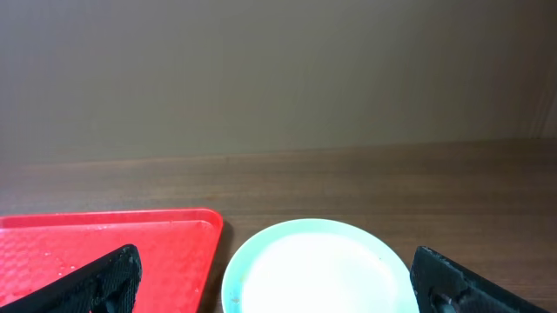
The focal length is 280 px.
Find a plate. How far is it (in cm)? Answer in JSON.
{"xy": [314, 265], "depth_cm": 31.4}
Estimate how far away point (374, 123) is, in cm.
57.3
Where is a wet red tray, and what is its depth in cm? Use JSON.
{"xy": [53, 243], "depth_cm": 40.0}
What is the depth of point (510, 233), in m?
0.339
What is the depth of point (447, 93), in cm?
53.6
